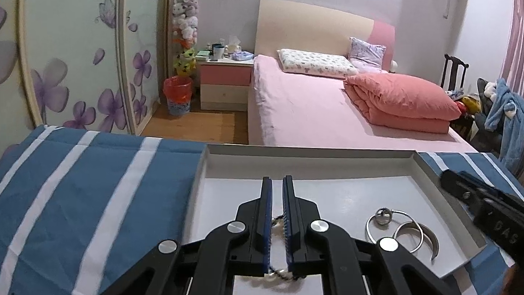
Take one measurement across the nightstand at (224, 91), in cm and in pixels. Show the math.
True span ≈ 45.9 cm
Edge pixels: (224, 110), (226, 57)
Apparent span = √((226 − 224)² + (110 − 57)²) = 53 px
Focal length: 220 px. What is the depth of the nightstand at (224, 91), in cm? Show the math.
Distance = focal length × true span ÷ apparent span = 220 × 45.9 ÷ 53 = 190.5 cm
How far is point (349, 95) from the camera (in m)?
1.437
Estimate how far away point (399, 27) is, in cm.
206.2
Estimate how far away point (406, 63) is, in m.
2.282
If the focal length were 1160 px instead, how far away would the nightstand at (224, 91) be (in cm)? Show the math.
Distance = focal length × true span ÷ apparent span = 1160 × 45.9 ÷ 53 = 1004.6 cm
